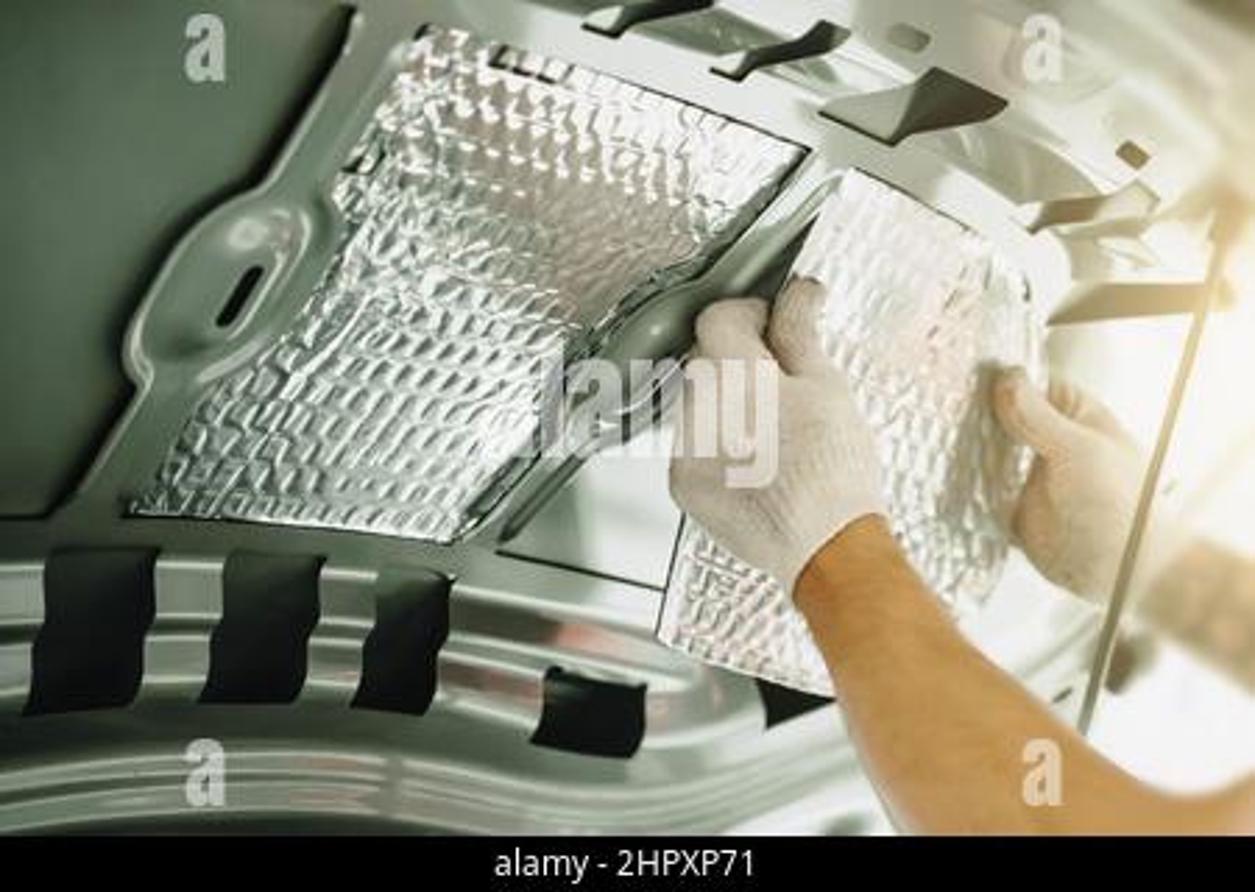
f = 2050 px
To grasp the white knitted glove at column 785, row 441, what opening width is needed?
The white knitted glove at column 785, row 441: about 9.2 centimetres.
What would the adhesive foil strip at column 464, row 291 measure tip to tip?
I'd say 29.9 centimetres.
